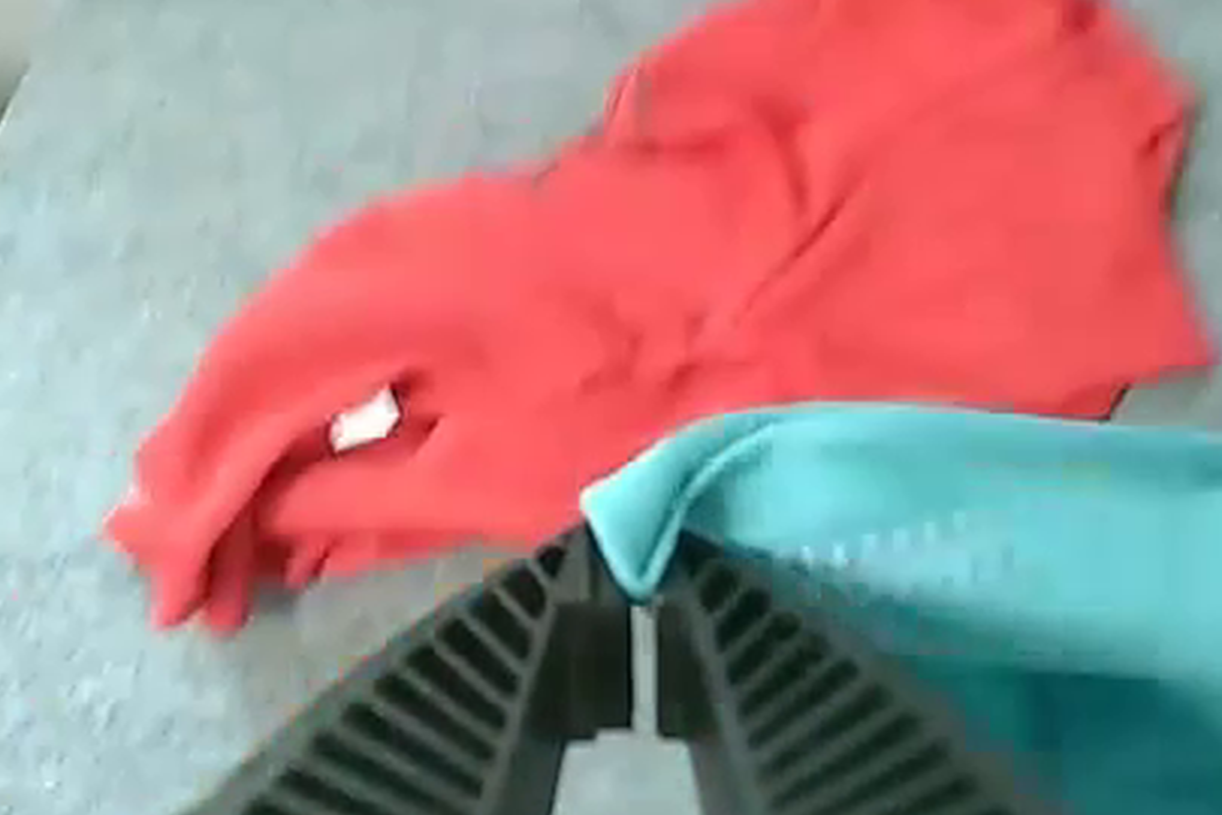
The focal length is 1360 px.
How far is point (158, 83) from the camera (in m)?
0.522
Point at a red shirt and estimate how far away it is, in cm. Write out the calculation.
Position in the image: (755, 288)
Edge pixels: (201, 362), (1191, 117)
Size in pixels = √((1191 - 201)² + (362 - 117)²) = 1020 px
True size ≈ 28.0 cm
Depth = focal length · true size / size in pixels = 1360 · 28.0 / 1020 = 37.3 cm
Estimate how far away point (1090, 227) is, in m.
0.354
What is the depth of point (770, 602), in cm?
11.7
